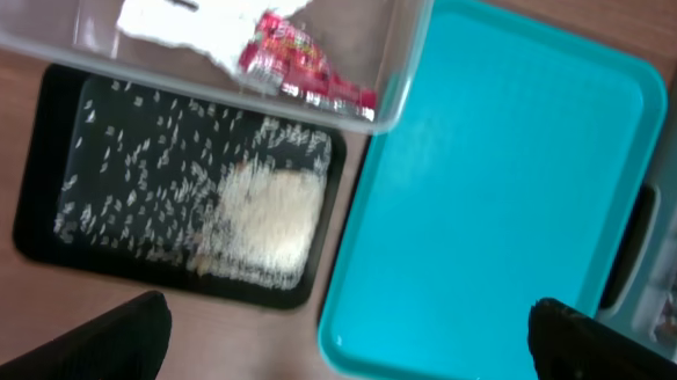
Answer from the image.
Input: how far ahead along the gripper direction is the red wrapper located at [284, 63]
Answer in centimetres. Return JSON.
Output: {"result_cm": 29.1}
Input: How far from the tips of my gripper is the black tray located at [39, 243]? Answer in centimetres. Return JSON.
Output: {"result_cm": 40.0}
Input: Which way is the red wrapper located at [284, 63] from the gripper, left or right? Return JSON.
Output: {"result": "left"}
